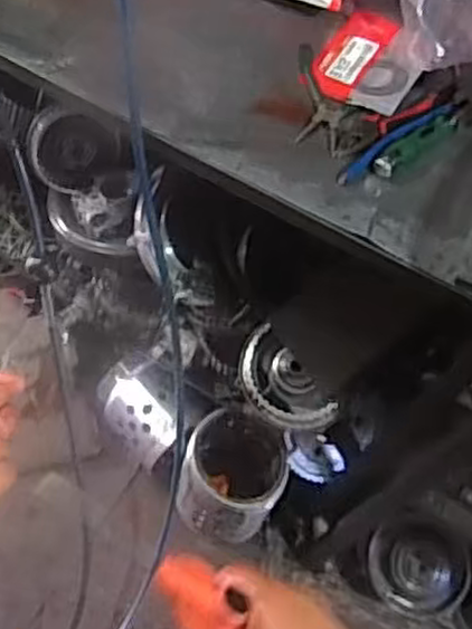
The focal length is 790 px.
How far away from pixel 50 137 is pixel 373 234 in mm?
549

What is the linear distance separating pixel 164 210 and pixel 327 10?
0.351 m

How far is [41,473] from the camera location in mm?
1421

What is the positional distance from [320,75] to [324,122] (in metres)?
0.076

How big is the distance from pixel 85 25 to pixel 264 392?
0.573 metres

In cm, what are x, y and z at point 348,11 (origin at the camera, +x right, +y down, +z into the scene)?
(14.8, -39.0, 99.4)

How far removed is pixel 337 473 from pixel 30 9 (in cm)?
78.6

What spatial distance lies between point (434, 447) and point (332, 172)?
1.200 ft

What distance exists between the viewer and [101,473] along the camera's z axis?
1.487 metres

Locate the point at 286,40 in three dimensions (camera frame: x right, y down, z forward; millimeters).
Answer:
(67, -342, 961)

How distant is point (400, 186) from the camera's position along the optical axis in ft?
2.850

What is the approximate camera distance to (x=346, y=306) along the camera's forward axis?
1.019 m

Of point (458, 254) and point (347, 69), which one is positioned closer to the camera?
point (458, 254)

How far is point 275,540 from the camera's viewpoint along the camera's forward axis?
4.938ft

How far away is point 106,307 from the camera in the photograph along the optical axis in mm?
1266

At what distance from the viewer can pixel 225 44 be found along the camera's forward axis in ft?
3.083

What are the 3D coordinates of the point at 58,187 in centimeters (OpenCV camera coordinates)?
(-26.4, -18.9, 114.9)

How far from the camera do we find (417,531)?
136.7 cm

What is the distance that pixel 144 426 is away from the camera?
4.631ft
